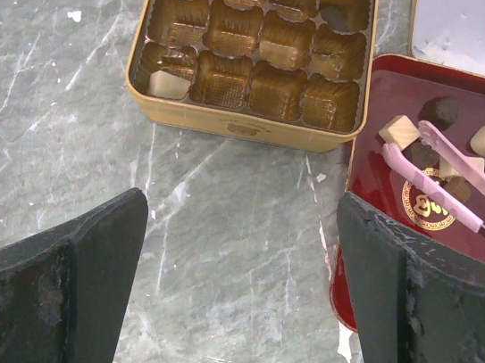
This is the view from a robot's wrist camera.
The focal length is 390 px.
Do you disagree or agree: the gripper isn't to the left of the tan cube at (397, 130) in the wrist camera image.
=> Disagree.
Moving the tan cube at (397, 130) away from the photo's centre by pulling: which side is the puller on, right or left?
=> Right.
